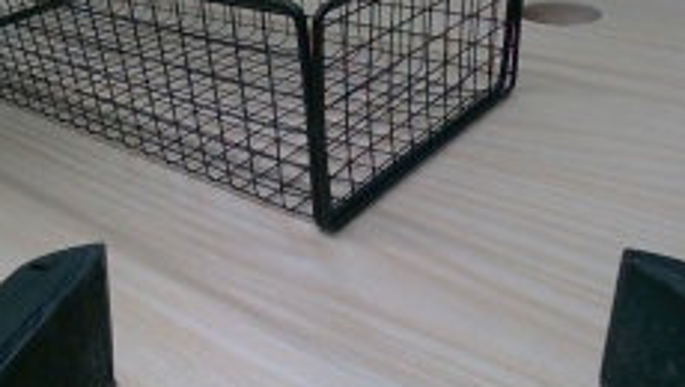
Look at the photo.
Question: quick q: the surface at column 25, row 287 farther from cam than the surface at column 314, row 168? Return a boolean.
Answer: false

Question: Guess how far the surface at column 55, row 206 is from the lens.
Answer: 0.247 metres

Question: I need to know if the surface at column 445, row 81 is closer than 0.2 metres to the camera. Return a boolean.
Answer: false

